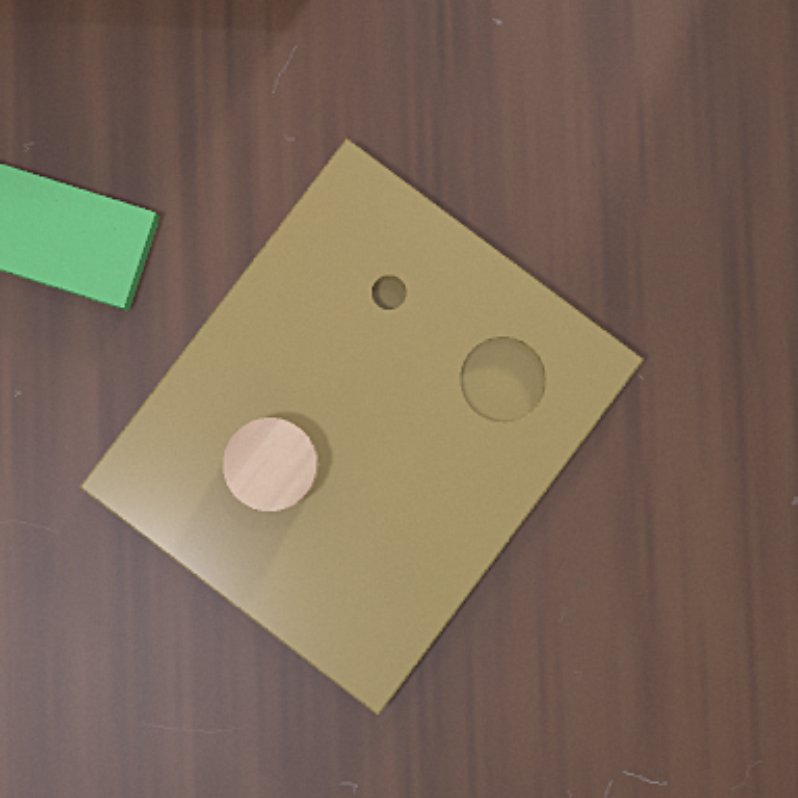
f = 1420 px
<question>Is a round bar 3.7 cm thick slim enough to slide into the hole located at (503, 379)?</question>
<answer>No</answer>
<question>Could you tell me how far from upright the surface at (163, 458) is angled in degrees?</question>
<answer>90</answer>
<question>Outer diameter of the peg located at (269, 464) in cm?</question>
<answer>2.1</answer>
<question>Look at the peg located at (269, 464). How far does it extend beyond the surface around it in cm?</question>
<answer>1.2</answer>
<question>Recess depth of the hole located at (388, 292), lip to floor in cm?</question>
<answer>0.7</answer>
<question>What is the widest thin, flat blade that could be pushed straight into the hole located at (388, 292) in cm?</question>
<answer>0.8</answer>
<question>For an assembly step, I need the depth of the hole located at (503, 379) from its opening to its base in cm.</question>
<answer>0.4</answer>
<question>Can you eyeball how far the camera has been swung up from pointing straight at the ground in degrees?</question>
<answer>4</answer>
